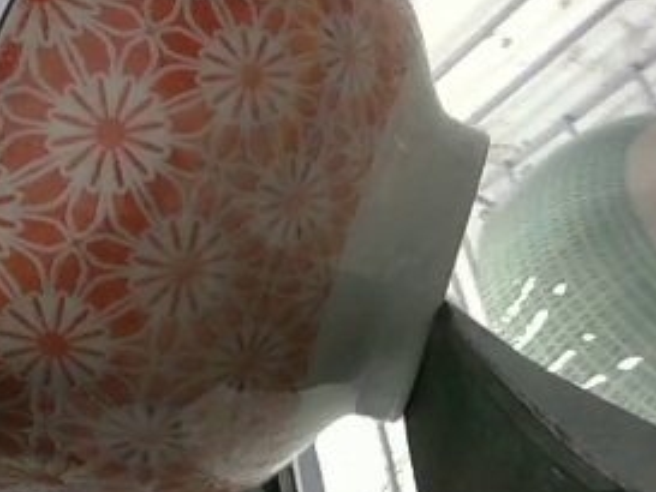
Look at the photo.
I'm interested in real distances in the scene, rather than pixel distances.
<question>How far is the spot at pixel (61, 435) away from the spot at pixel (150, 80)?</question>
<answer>44 mm</answer>
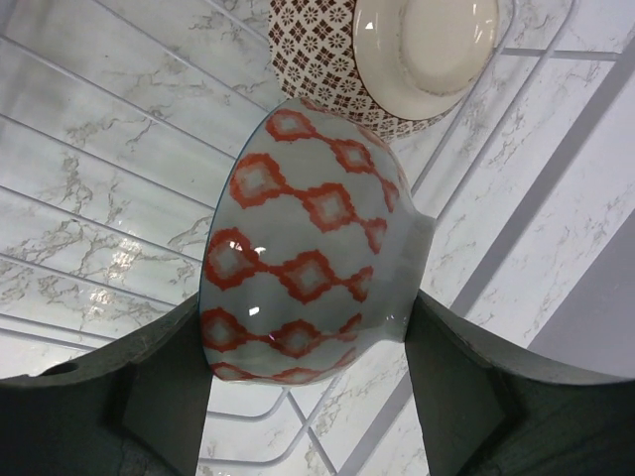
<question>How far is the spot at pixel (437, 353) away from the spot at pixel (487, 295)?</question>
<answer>296 mm</answer>
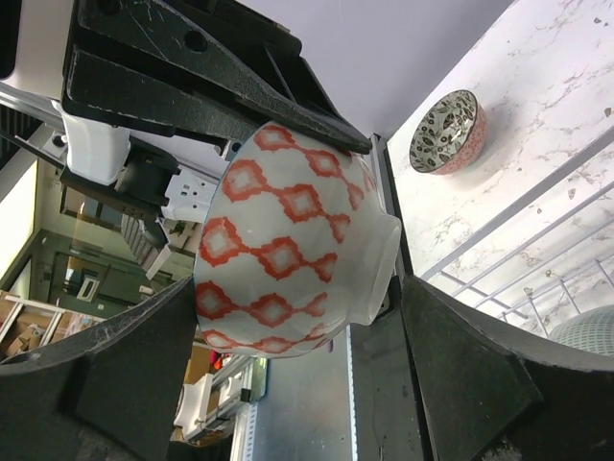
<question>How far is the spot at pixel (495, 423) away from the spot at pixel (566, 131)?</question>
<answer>420 mm</answer>
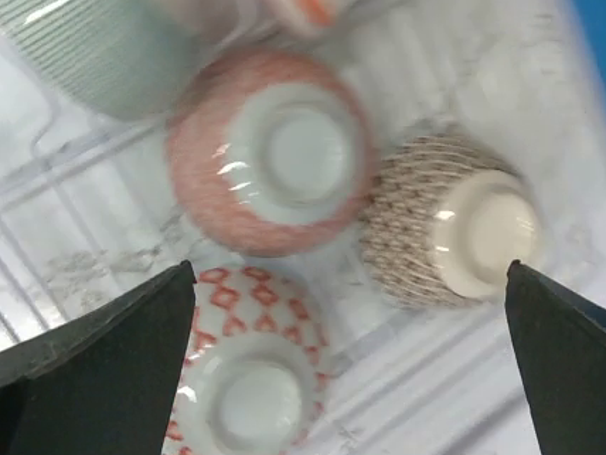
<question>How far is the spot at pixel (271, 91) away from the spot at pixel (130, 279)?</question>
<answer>141 mm</answer>
